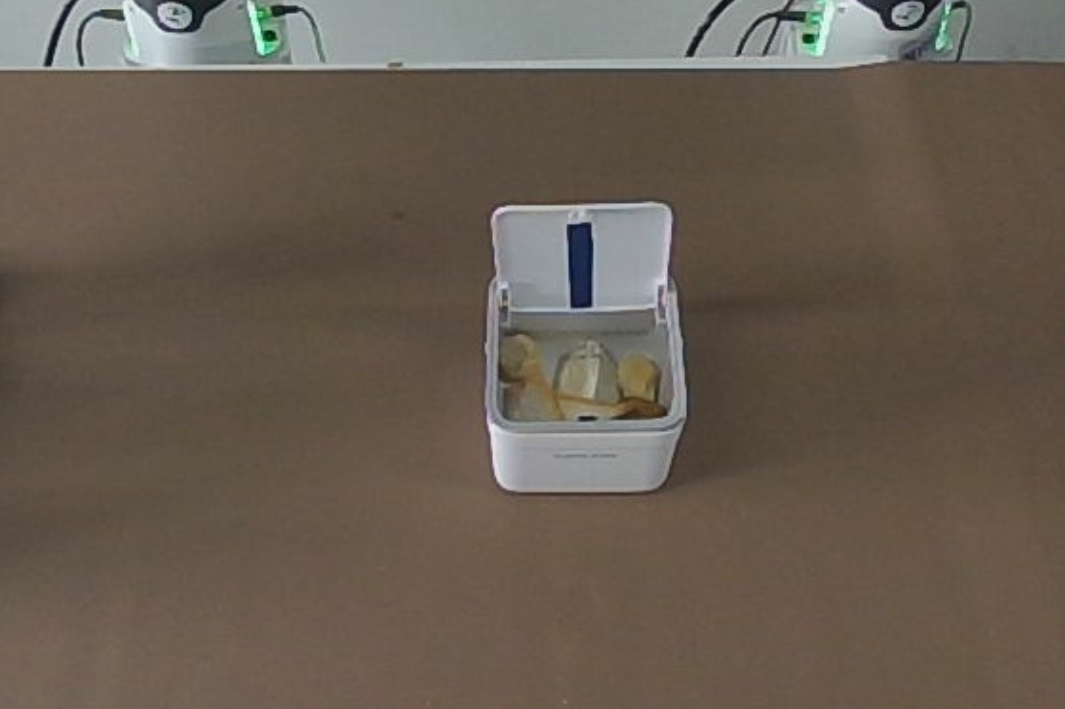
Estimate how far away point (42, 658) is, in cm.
86.9
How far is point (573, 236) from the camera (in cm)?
88.0
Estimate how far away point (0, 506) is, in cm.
94.1
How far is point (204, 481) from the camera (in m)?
0.955
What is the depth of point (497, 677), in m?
0.867
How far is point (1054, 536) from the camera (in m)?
0.941
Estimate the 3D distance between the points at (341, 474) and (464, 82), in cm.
46.7
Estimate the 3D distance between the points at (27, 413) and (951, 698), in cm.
77.7
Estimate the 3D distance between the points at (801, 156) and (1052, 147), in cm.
25.5
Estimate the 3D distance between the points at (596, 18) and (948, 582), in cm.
133.4
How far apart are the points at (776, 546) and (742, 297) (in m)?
0.246
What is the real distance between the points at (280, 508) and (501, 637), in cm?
20.9
